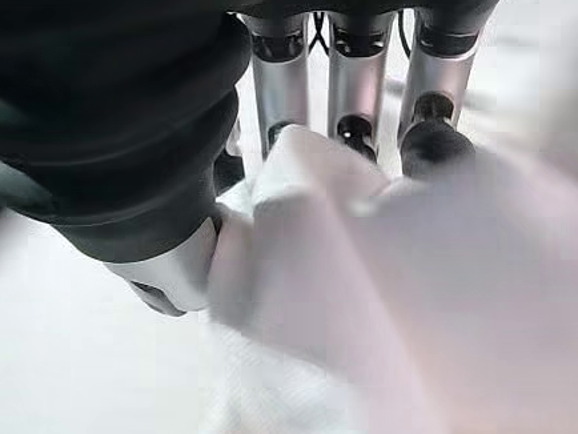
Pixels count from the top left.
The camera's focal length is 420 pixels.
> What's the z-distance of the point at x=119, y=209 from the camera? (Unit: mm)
about 68mm
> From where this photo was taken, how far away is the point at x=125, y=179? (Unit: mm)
about 65mm
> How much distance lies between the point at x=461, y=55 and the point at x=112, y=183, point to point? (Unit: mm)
about 96mm
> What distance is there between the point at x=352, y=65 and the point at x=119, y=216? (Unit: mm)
about 84mm
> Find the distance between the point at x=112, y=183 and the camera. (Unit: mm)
about 65mm
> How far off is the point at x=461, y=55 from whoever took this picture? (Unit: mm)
about 113mm
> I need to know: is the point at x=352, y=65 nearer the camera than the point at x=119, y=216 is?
no
